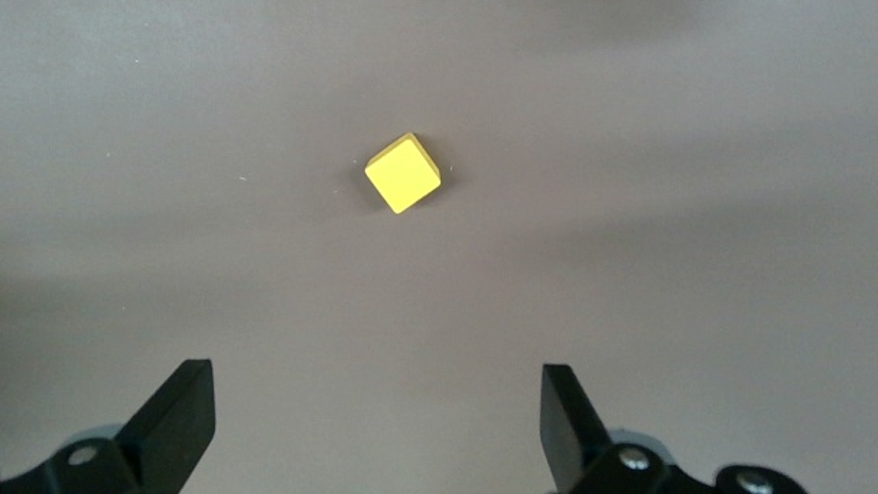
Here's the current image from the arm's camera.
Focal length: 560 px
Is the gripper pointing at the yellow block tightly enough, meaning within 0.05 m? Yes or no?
yes
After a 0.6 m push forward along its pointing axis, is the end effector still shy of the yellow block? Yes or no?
no
